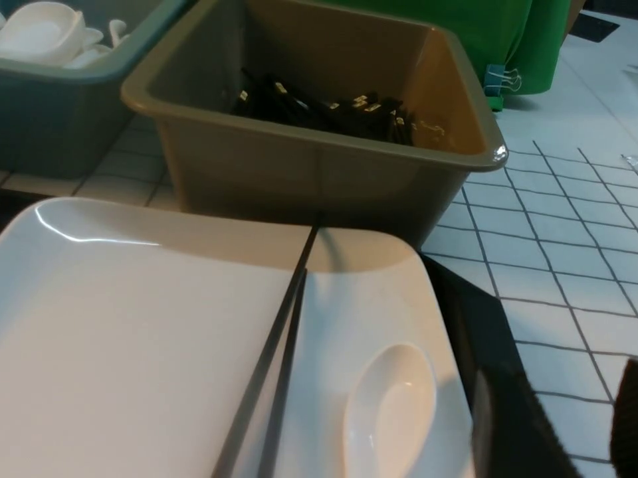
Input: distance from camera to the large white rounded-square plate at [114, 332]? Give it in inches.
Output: ~12.2 in
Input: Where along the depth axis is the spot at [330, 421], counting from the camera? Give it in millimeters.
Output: ~282 mm
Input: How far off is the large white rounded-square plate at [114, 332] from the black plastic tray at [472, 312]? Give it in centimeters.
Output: ~18.9 cm
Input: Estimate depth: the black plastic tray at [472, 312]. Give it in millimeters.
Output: ~330 mm
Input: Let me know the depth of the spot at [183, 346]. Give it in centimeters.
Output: ~30.9 cm
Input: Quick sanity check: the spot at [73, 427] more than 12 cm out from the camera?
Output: Yes
